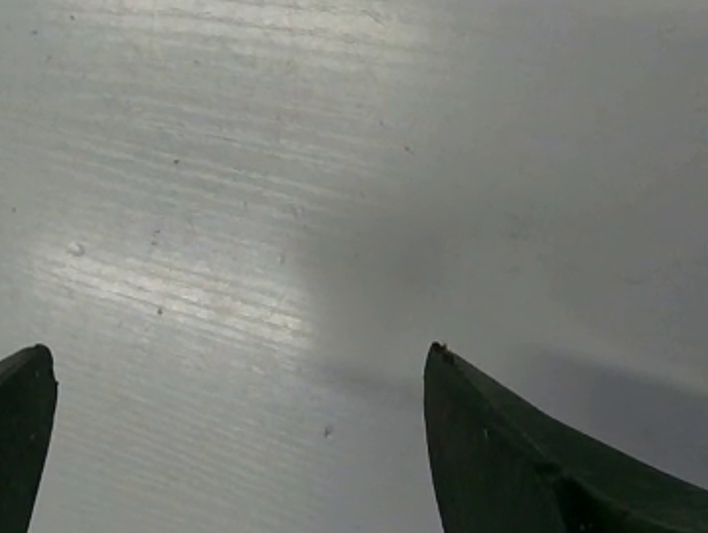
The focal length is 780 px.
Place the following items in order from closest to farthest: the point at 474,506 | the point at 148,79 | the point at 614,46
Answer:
the point at 474,506, the point at 614,46, the point at 148,79

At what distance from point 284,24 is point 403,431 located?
11.3cm

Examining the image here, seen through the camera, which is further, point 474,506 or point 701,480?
point 701,480

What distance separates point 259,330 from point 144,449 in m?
0.055

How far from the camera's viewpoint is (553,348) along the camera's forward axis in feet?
0.658

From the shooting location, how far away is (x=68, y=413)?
237 mm

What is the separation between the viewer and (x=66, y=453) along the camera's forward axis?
0.239m

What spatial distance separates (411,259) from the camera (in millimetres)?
206

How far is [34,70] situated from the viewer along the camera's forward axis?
22.3cm

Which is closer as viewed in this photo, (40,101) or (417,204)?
(417,204)

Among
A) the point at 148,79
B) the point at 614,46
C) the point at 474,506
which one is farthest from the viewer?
the point at 148,79

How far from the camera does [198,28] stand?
8.26 inches

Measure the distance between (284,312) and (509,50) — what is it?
8.9cm

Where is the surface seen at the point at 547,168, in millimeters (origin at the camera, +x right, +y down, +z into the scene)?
(46, -24, 195)

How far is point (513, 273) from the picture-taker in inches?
7.88

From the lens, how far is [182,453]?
22.9 cm

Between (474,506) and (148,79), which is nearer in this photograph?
(474,506)

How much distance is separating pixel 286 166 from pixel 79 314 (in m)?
0.081

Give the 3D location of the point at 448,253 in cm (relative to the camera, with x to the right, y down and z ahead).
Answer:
(2.4, -0.3, 20.3)

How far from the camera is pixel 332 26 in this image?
20.2cm

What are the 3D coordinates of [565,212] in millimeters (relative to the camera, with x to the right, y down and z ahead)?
(51, -13, 195)

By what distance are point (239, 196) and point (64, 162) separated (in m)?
0.058

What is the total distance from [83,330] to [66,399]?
24mm
